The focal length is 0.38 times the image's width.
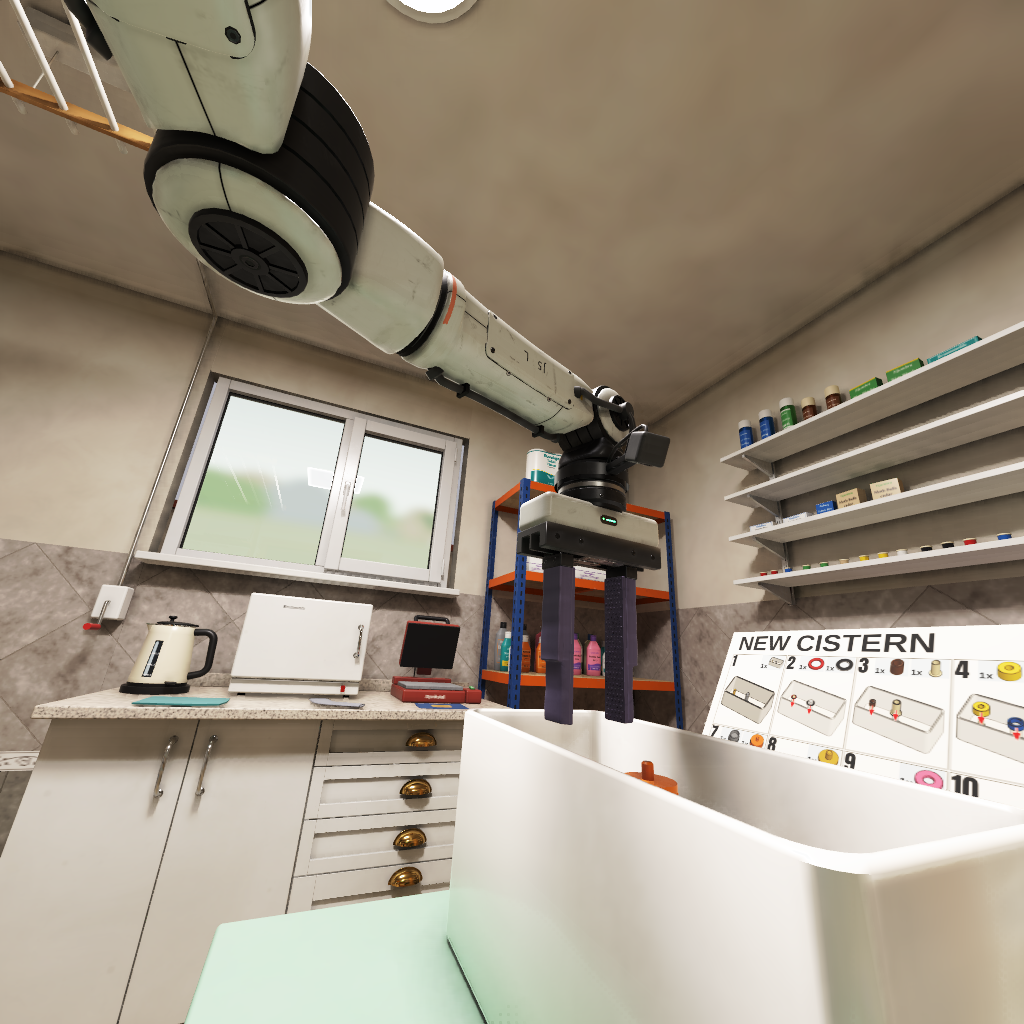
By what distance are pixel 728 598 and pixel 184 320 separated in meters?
2.84

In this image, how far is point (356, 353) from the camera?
2.24 meters

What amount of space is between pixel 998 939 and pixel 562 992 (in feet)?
0.58

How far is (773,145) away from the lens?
4.087 ft

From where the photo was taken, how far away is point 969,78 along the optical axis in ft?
3.55

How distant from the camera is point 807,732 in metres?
0.39

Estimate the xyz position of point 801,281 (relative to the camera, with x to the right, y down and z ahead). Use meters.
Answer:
(1.137, -0.905, 1.670)

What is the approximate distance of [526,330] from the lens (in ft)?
6.59

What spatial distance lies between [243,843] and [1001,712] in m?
1.58

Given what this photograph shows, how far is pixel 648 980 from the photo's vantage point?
165 millimetres

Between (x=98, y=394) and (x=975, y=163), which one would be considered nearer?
(x=975, y=163)

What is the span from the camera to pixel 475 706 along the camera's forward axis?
1.56 meters

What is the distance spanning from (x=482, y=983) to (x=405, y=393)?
7.695ft

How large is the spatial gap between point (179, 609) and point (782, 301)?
2.74m

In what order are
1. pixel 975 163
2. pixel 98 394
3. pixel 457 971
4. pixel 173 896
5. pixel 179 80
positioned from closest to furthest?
pixel 179 80 → pixel 457 971 → pixel 173 896 → pixel 975 163 → pixel 98 394

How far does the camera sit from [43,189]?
1.50 meters

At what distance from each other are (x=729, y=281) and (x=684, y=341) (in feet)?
1.14

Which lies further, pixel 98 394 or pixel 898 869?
pixel 98 394

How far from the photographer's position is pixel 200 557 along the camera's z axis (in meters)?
1.77

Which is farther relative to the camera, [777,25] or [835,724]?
[777,25]

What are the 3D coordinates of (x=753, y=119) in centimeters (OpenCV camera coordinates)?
(67.6, -109.8, 119.0)

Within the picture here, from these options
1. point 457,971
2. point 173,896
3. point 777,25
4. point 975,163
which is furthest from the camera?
point 975,163

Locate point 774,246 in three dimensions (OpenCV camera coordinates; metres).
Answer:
(0.950, -0.961, 1.540)
